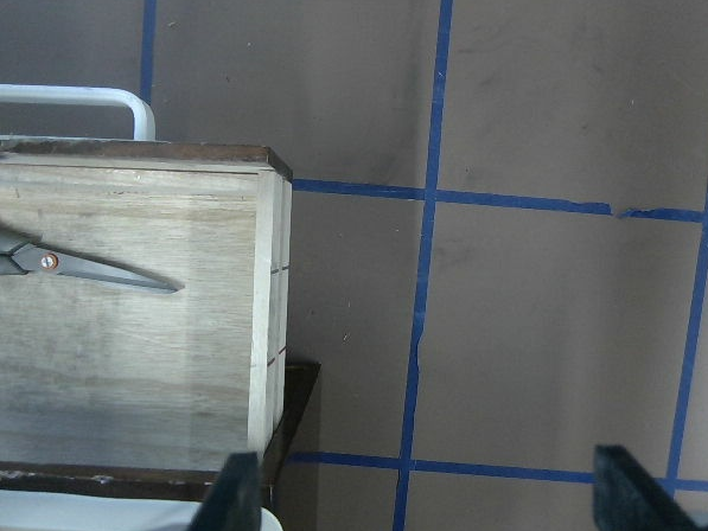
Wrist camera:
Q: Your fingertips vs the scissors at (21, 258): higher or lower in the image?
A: lower
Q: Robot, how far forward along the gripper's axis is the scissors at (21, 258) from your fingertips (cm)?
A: 18.7 cm
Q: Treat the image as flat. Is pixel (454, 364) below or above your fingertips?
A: above
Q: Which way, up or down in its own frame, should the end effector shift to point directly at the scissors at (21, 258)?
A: up
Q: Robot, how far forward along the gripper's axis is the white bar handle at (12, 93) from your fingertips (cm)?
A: 16.5 cm
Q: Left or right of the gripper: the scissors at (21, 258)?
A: left
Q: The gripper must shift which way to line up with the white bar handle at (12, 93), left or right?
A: left
